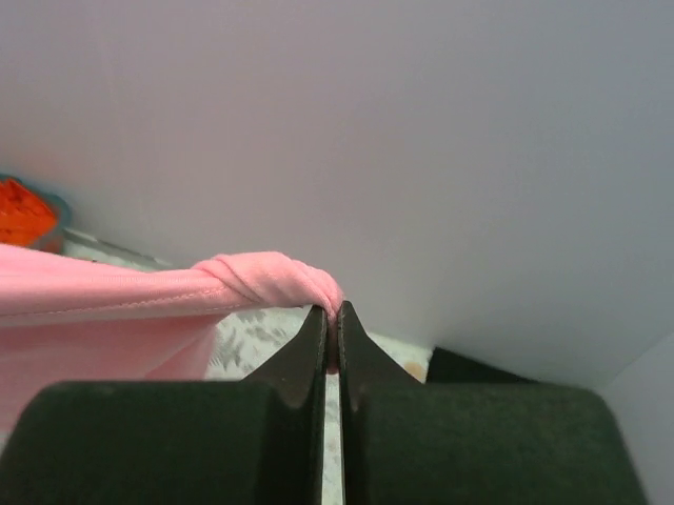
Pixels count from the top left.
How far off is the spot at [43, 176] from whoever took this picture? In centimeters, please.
72.1 centimeters
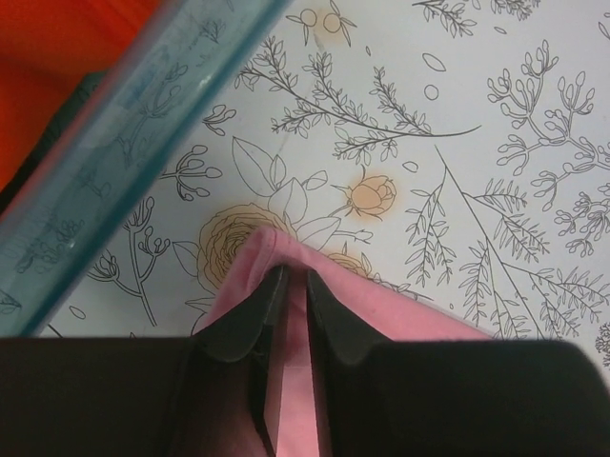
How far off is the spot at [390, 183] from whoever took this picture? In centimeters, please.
15.4 centimeters
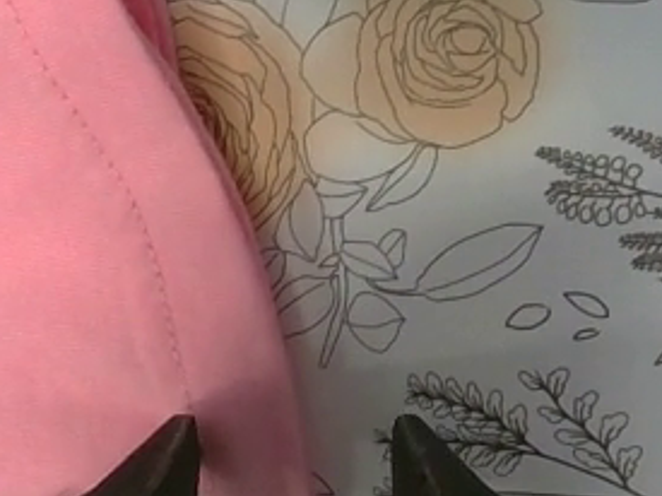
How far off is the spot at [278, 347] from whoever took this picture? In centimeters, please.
14.8 centimeters
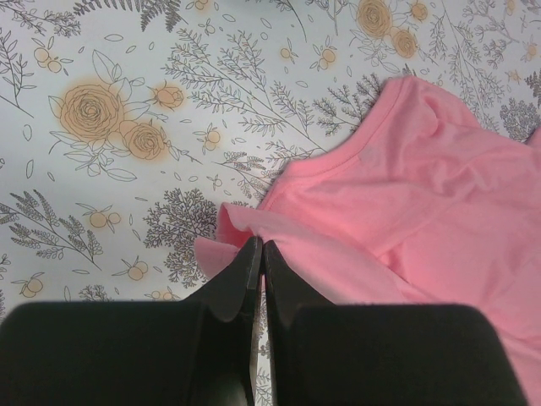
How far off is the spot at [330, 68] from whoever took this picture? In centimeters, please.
29.7 centimeters
